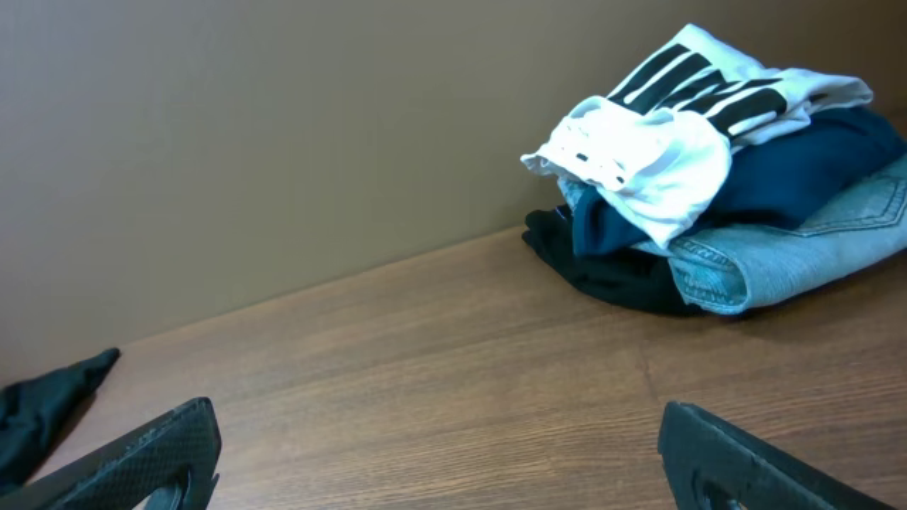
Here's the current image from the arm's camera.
Which way should the gripper drift, left or right, to steer clear of the dark fabric near (795,170)?
1: left
2: right
1
Does the left half of the photo contain more or less of the black garment near (625,276) than the right half?
1: more
2: less
2
If a hand at the photo's centre retreats from the black garment near (625,276), does it go left or right?
1: right
2: left
2
